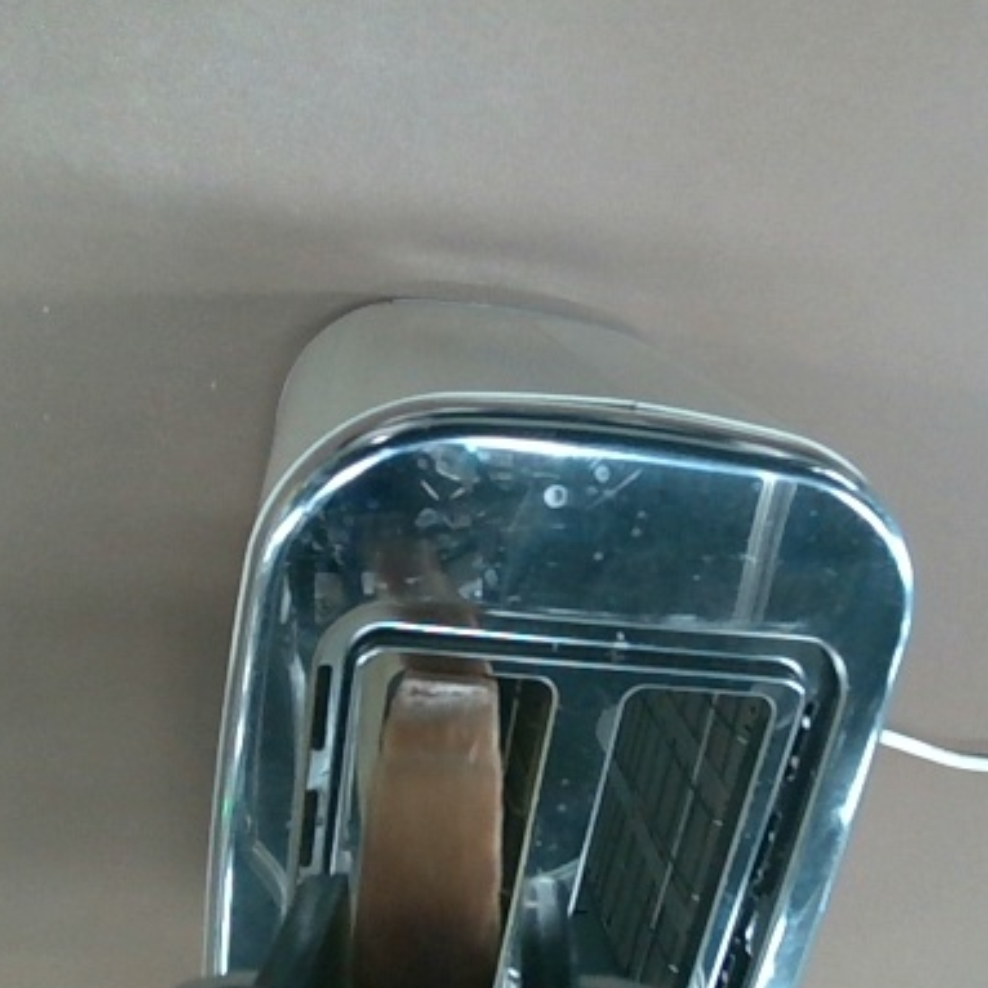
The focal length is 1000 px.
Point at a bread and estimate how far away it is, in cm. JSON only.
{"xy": [426, 911], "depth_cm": 13.7}
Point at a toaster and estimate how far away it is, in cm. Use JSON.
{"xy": [811, 731], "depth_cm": 23.5}
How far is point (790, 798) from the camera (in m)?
0.244
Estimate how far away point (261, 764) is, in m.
0.218
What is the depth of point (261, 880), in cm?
23.0
